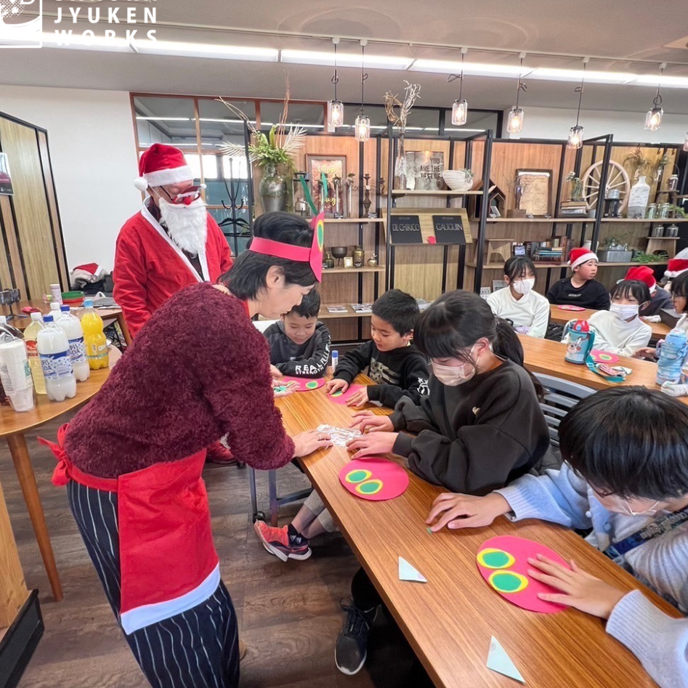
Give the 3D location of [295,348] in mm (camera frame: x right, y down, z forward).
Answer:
(-244, 19, 2151)

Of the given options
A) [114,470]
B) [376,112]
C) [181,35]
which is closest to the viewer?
[114,470]

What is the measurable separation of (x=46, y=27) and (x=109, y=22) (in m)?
0.42

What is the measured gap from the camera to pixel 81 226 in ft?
16.9

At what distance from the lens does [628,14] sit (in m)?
2.94

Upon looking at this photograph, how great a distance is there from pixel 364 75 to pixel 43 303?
12.0 feet

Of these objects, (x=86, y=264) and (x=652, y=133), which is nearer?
(x=86, y=264)

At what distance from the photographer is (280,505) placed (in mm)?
2174

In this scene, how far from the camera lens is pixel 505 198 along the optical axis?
4773 mm

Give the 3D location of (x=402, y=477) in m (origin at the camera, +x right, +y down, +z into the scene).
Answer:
(0.16, 0.37, 1.19)

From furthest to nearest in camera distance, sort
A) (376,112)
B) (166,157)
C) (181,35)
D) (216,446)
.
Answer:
1. (376,112)
2. (181,35)
3. (166,157)
4. (216,446)

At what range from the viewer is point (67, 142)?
484cm

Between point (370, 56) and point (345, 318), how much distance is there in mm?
2543

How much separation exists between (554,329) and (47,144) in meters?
5.24

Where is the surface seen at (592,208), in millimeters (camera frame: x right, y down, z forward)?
(2923, -1593, 4923)

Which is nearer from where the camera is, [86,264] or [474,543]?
[474,543]

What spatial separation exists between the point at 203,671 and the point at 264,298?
88 centimetres

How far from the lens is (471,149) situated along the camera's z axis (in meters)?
4.48

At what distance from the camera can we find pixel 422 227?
4388mm

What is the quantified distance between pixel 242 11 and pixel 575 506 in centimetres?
348

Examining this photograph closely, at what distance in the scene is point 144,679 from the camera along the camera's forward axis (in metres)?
1.43

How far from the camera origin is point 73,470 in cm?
95

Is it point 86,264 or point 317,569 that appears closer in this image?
point 317,569
